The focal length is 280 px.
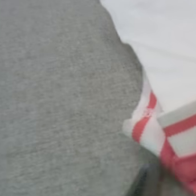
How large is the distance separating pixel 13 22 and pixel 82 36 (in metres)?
0.052

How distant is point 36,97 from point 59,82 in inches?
0.48

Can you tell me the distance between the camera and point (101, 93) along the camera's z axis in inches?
5.18

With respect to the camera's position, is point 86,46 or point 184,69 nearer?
point 184,69

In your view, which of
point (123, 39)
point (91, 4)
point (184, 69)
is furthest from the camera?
point (91, 4)

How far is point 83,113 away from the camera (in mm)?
124

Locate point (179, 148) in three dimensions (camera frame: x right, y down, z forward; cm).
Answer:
(2.7, 1.7, 9.2)

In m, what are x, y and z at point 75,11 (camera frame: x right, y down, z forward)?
(-0.012, -0.054, 0.199)

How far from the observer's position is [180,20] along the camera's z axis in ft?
0.483

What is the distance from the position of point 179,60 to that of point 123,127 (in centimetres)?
4.2

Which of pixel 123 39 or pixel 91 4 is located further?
pixel 91 4

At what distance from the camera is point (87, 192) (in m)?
0.096

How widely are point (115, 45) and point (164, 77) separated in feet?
0.157

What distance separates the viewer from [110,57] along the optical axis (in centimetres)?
15.1

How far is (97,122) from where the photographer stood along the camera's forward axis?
0.389 ft

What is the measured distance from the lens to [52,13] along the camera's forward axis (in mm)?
203

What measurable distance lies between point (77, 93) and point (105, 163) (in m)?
0.042

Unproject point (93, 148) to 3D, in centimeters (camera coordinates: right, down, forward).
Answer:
(-0.2, 1.9, 10.9)

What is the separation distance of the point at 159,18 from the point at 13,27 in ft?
0.295

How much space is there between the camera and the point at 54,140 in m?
0.116

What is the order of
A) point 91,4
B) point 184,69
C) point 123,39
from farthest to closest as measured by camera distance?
point 91,4, point 123,39, point 184,69

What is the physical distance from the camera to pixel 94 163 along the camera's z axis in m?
0.104

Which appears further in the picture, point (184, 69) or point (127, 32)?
point (127, 32)
